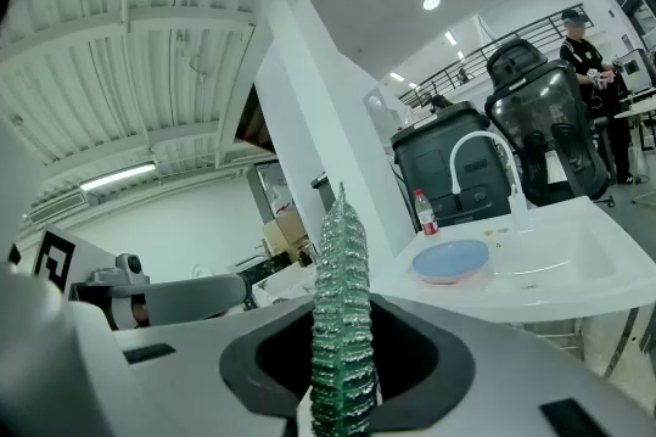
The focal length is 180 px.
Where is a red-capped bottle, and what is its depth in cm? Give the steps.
Position in the image: (426, 213)
Edge pixels: (417, 189), (432, 234)
Span in the image = sqrt((432 - 417)**2 + (234 - 189)**2) = 47 px
Physical span ~ 19.6 cm
Depth = focal length * physical span / span in the image = 180 * 19.6 / 47 = 75.1 cm
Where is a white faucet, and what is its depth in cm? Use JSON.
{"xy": [517, 203], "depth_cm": 47.5}
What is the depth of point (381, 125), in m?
2.118
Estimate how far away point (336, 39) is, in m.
3.680
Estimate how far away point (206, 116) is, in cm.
207.1
